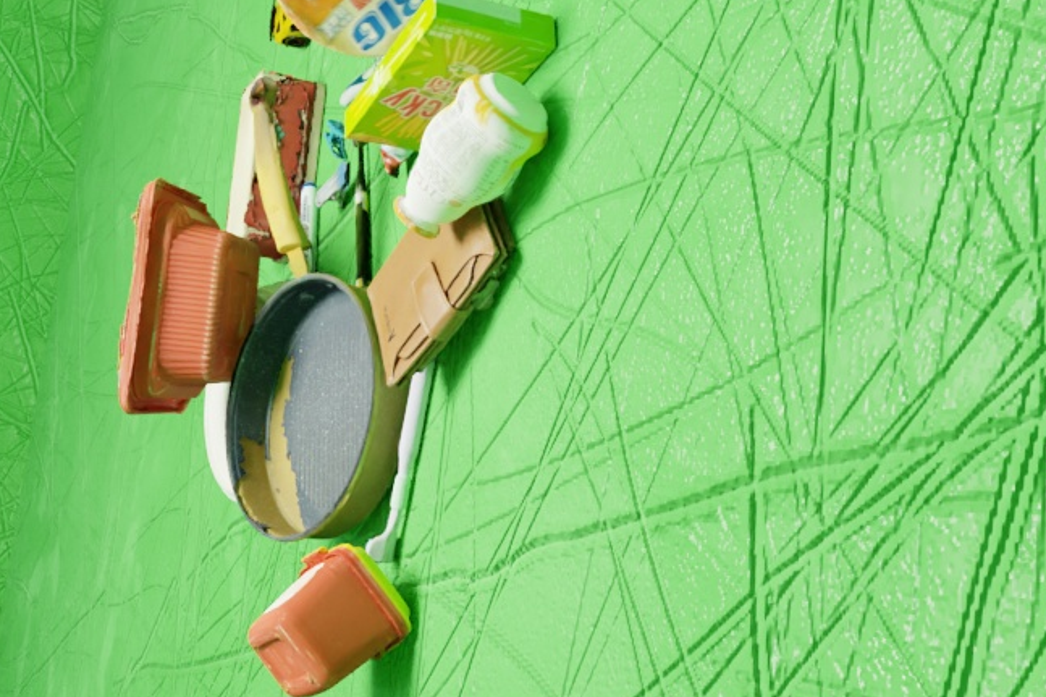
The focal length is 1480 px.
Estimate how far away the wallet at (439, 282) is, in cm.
97.8
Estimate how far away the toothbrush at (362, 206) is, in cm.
120.9
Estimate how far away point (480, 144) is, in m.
0.886
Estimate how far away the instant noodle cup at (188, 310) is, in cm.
120.3
